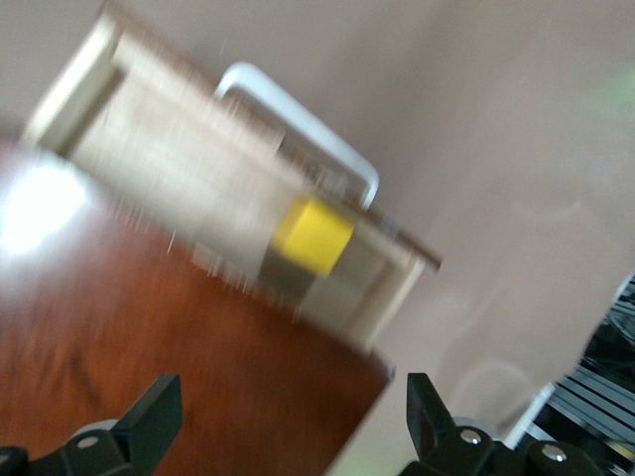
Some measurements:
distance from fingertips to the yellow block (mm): 213
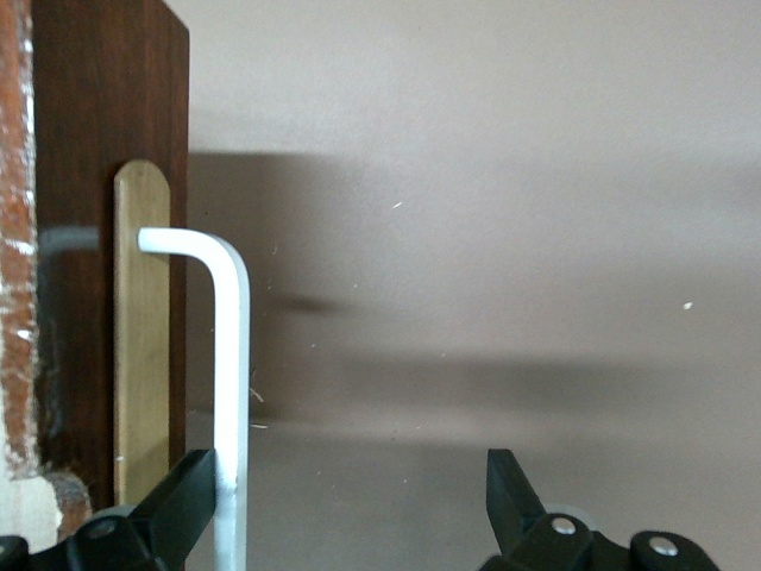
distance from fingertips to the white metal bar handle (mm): 85
